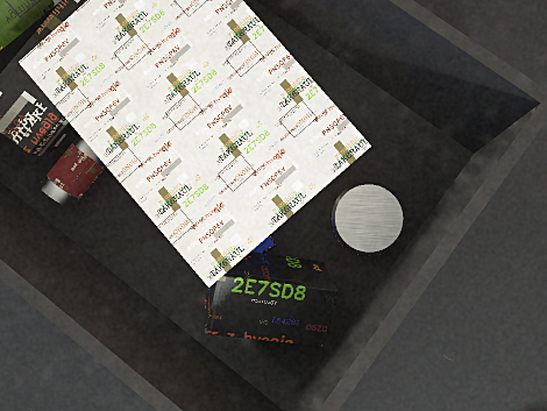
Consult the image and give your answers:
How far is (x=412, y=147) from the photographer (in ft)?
2.273

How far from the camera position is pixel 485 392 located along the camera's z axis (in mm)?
659

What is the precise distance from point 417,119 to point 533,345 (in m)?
0.295

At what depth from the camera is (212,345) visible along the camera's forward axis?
68.9 centimetres

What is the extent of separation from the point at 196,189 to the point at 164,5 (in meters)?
0.186

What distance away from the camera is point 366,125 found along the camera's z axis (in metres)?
0.701

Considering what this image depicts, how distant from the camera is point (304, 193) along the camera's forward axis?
56.2 cm

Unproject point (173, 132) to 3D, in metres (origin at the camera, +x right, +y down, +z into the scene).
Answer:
(-0.098, -0.073, 0.573)

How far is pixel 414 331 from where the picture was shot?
673 mm

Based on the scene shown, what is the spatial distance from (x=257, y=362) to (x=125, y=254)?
0.205 meters

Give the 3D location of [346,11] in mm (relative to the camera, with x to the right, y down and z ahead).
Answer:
(73, -195, 571)

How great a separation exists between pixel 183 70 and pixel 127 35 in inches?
2.64

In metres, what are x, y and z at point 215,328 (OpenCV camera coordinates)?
(-0.057, 0.123, 0.588)

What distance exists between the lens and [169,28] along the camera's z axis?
572mm

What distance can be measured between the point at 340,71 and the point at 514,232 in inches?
11.24

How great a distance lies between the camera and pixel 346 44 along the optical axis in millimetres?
653

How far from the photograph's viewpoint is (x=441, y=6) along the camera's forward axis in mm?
712
